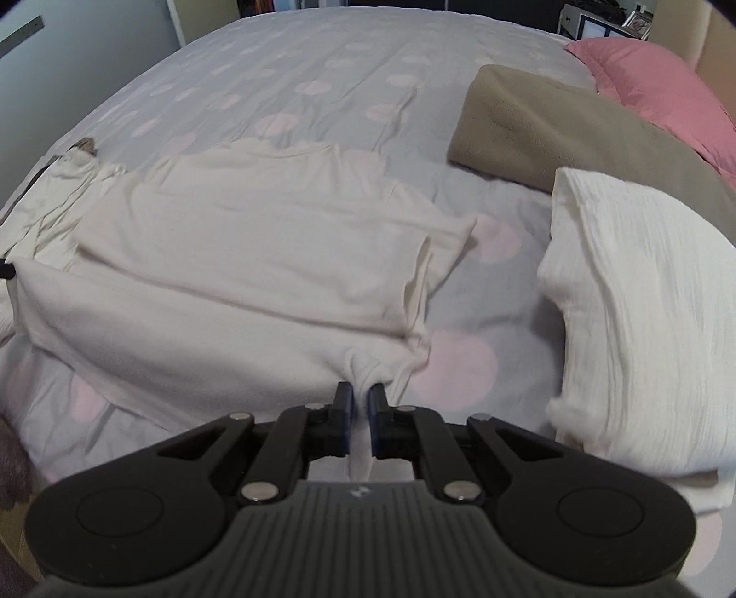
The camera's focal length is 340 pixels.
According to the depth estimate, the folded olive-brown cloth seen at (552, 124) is thirty-four centimetres from the camera.
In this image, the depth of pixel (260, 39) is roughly eighty-three centimetres.
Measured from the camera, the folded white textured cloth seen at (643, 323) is seventeen centimetres away.
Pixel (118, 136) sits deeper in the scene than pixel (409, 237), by twenty-five centimetres.
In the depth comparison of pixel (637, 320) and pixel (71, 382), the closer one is pixel (637, 320).
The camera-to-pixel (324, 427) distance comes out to ten centimetres.
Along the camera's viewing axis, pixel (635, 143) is thirty-two centimetres out.
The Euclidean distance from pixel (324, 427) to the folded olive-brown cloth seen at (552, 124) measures forty-three centimetres.
